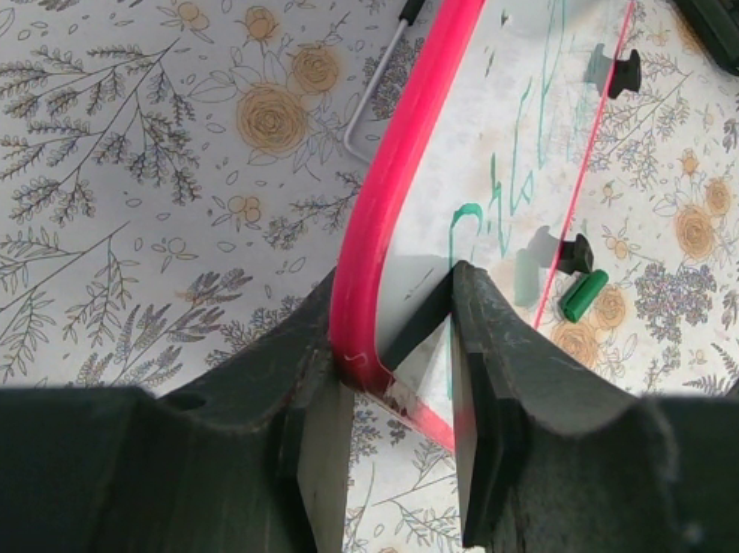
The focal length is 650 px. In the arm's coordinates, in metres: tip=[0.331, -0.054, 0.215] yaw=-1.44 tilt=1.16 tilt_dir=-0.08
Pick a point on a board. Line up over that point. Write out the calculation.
Board: pixel (471, 183)
Going straight down, the gripper lands at: (411, 282)
Gap right in the image ≈ 0.006 m
Gap up in the image ≈ 0.019 m
Image right, in the arm's axes = (cos(yaw), sin(yaw)) = (cos(-1.44), sin(-1.44)) = (0.130, -0.991)
Image up, in the arm's axes = (-sin(yaw), cos(yaw)) = (0.991, 0.130)
Move = gap right × image right + gap up × image up = 0.006 × (0.130, -0.991) + 0.019 × (0.991, 0.130) = (0.020, -0.003) m
Target = tip + move = (0.331, -0.054) + (0.020, -0.003) = (0.351, -0.057) m
Distance to move = √(0.020² + (-0.003)²) = 0.02022 m
Lined up to begin with (within 0.02 m)? 0.02022 ≥ 0.02, so no
